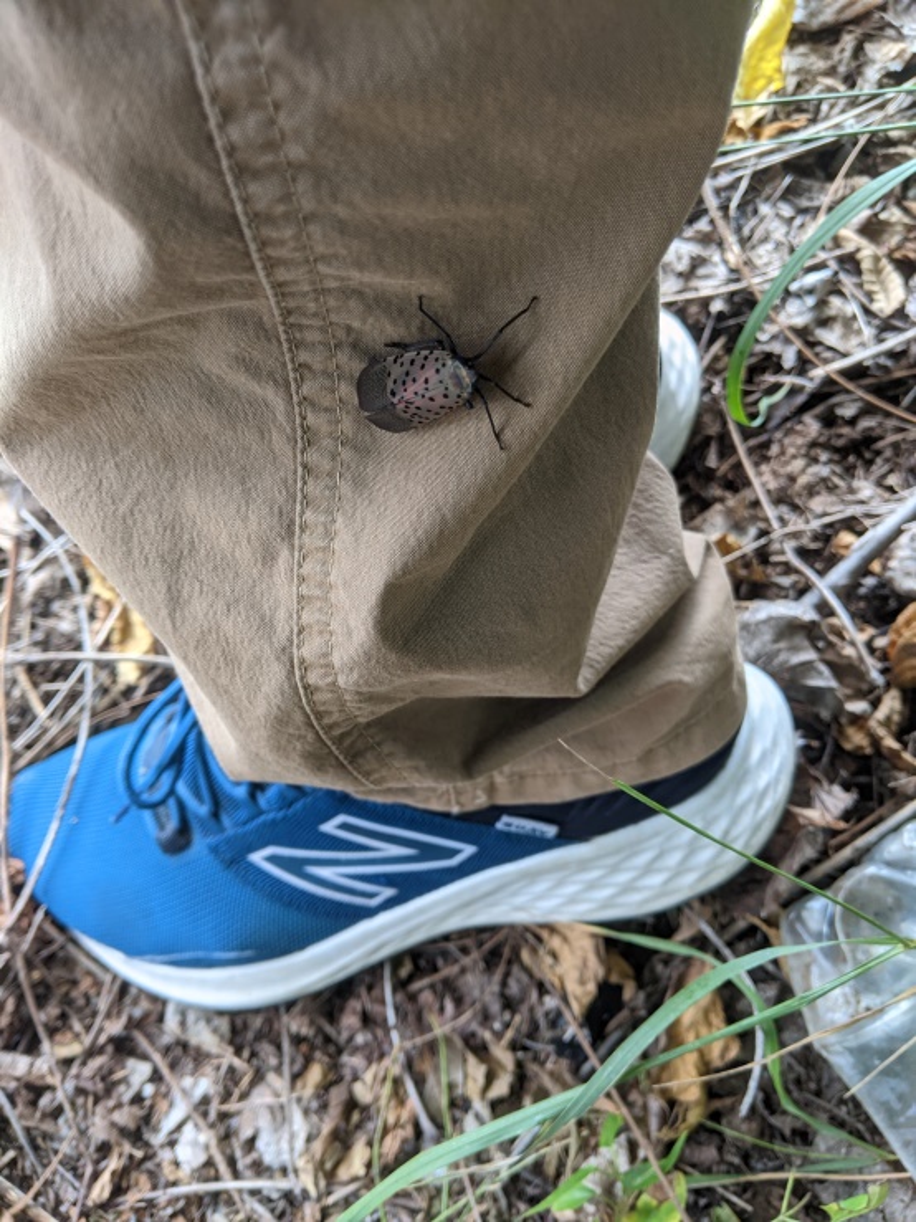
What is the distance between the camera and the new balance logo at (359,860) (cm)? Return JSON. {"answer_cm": 52.1}
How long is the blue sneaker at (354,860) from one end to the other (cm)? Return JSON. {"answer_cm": 28.4}
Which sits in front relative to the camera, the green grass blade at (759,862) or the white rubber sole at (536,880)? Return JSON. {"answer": "green grass blade"}
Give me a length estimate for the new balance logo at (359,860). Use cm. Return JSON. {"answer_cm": 8.3}
